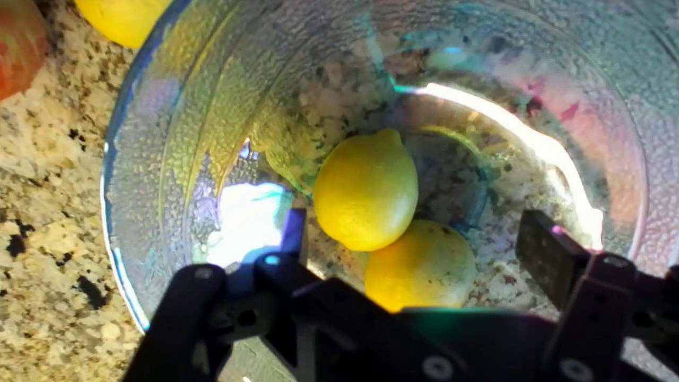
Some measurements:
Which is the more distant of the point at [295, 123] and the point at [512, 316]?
the point at [295, 123]
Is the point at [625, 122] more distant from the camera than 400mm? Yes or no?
no
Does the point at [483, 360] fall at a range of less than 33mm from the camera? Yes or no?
no
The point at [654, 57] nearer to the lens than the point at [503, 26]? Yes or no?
yes
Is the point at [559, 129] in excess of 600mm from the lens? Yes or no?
no
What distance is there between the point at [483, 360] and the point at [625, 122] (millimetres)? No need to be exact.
174mm
